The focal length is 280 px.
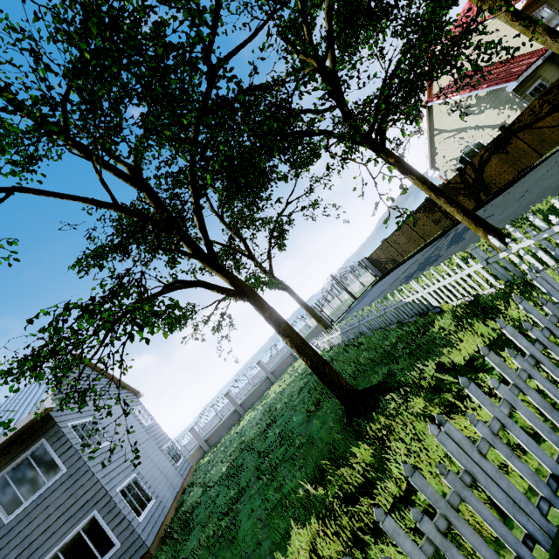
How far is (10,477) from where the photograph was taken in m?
9.24

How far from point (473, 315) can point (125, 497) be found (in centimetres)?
1274

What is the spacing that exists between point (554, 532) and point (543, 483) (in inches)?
12.1

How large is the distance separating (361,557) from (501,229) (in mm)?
9734

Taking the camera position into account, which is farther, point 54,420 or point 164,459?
point 164,459

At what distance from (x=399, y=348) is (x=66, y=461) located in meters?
11.5

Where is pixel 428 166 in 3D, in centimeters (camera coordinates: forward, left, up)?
(2047, -1091, 828)

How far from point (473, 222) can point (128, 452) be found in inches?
632

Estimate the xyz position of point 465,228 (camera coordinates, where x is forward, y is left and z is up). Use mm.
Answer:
(13930, -9294, 2547)

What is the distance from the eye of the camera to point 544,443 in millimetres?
2658

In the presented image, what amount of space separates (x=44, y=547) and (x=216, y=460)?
7.00 m

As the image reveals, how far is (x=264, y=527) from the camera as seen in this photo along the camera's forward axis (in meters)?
5.22

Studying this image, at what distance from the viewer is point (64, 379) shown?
6766 mm

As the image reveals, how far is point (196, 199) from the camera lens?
5.64 meters

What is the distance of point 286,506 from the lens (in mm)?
5094

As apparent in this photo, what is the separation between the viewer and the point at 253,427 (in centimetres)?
1327

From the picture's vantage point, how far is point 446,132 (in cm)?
1845

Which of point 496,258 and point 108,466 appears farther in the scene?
point 108,466

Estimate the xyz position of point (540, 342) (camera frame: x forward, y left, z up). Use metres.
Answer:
(2.66, -2.48, -0.60)

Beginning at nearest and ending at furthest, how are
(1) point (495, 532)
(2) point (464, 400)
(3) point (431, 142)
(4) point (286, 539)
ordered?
(1) point (495, 532) → (2) point (464, 400) → (4) point (286, 539) → (3) point (431, 142)

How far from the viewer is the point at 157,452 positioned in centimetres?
1528

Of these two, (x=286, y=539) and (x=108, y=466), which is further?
(x=108, y=466)

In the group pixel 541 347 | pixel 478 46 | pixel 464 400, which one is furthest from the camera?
pixel 478 46
